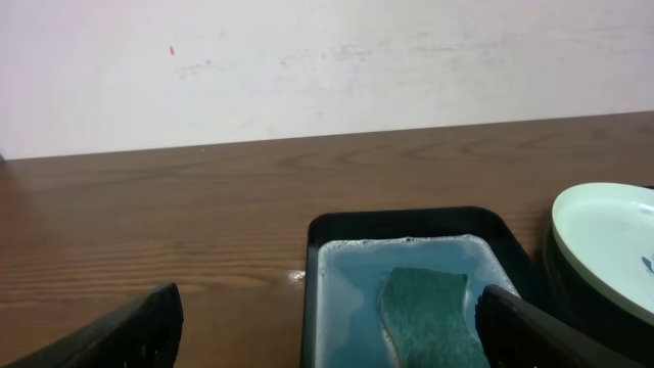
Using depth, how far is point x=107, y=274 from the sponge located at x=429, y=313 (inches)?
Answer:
12.5
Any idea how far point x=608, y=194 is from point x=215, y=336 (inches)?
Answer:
16.6
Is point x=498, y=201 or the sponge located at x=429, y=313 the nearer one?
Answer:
sponge located at x=429, y=313
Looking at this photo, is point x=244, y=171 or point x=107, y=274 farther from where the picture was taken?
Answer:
point x=244, y=171
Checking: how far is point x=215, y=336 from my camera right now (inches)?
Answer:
10.6
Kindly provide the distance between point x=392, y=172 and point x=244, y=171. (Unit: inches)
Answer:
8.9
